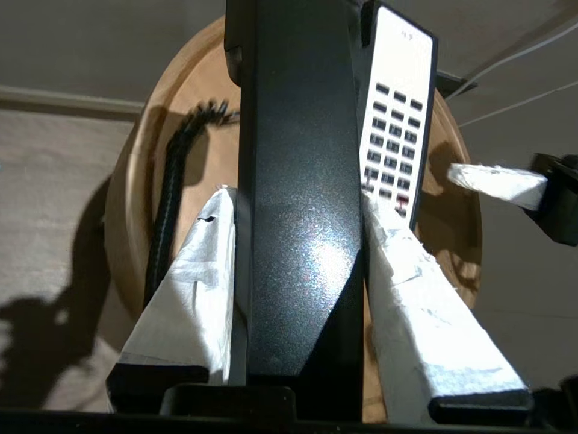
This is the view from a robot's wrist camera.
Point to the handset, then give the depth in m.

(301, 180), 0.101 m

